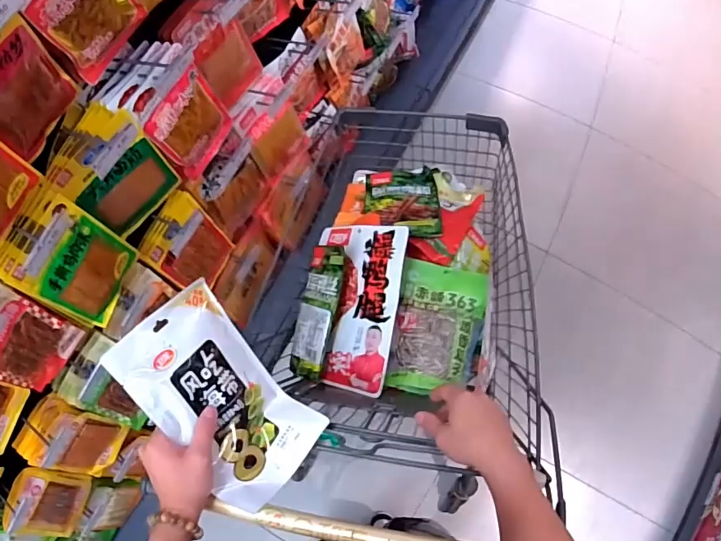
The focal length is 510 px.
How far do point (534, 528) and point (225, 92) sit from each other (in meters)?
0.99

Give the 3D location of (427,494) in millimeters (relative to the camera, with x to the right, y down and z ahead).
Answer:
(214, 640, 1365)

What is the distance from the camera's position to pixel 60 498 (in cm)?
95.8

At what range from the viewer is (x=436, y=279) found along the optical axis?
992 millimetres

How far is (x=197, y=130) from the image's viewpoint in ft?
3.13

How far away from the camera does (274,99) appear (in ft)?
3.62

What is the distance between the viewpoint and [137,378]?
1.636ft

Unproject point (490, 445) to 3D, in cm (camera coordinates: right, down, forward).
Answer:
(14.4, 18.1, 50.7)

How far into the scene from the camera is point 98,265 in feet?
2.78

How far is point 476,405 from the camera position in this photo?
0.55m

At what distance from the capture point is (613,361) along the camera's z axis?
1.39 m

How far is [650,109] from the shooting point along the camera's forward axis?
1856 millimetres

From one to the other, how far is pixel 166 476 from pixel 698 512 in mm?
1564

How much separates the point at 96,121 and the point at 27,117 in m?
0.14

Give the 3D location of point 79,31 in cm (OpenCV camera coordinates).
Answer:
(-43.7, -41.3, 67.5)
